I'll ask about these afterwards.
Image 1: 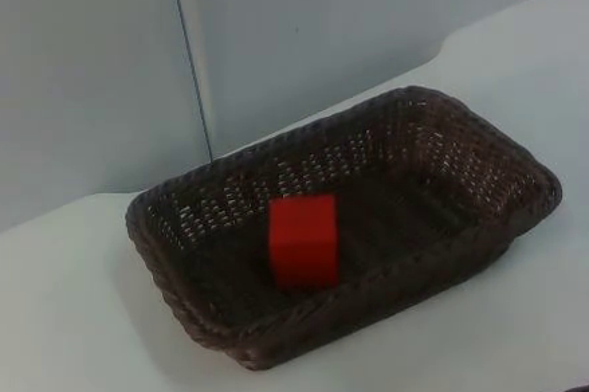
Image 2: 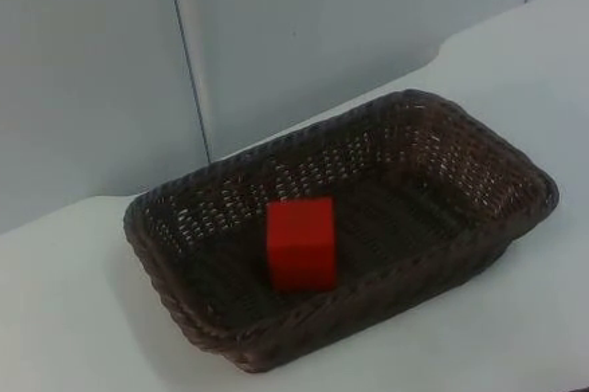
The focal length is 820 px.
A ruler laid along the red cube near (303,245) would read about 71 millimeters.
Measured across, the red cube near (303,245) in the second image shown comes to 50 millimeters.
